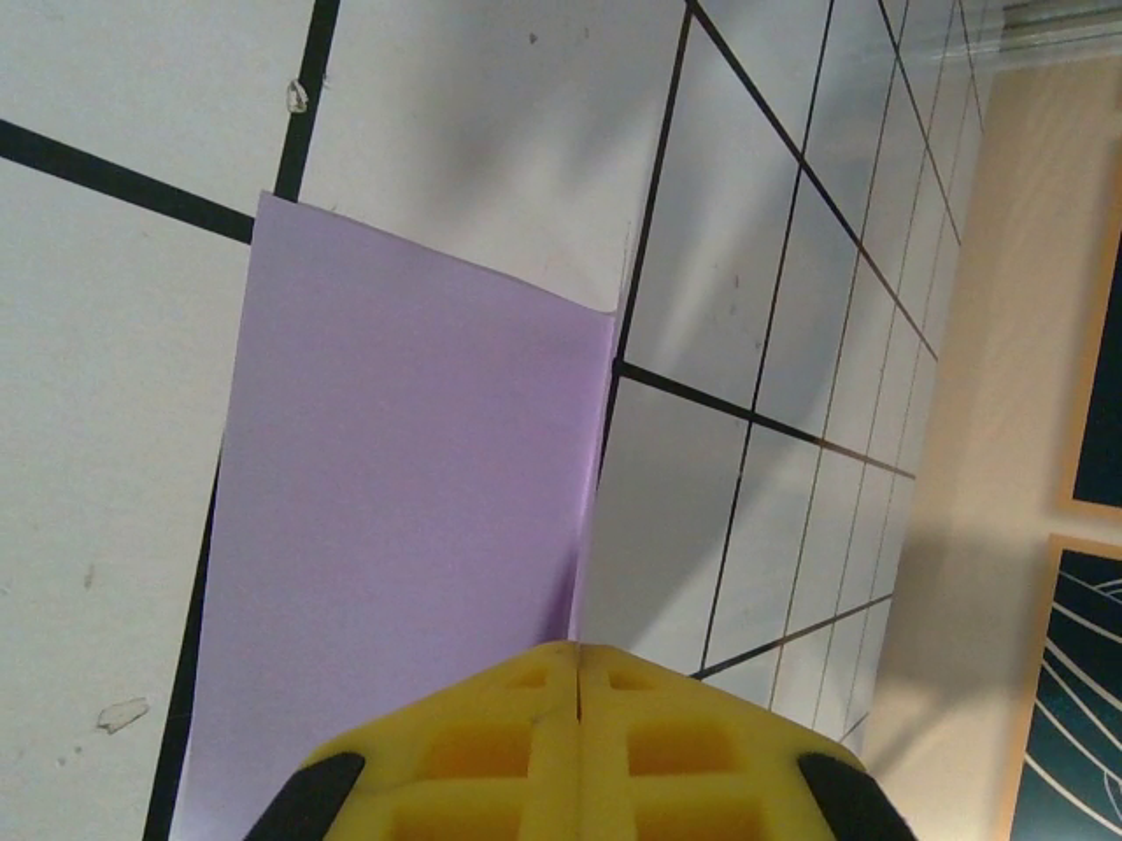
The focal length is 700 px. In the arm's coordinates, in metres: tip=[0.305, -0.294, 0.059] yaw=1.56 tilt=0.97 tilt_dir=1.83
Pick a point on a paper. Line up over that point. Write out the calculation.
Paper: at (404, 491)
Where the gripper would land: (339, 580)
Offset right in the picture ≈ 0.015 m
Offset up in the picture ≈ 0.012 m
Picture right, in the arm's axes = (cos(yaw), sin(yaw)) = (cos(1.56), sin(1.56)) = (0.011, 1.000)
Picture up, in the arm's axes = (-sin(yaw), cos(yaw)) = (-1.000, 0.011)
Move = offset right * picture right + offset up * picture up = 0.015 * (0.011, 1.000) + 0.012 * (-1.000, 0.011) = (-0.012, 0.015) m
Goal = tip + move = (0.305, -0.294) + (-0.012, 0.015) = (0.293, -0.279) m
Distance to move = sqrt((-0.012)^2 + 0.015^2) = 0.019 m
Lined up before the move (within 0.02 m)? 0.019 < 0.02, so yes
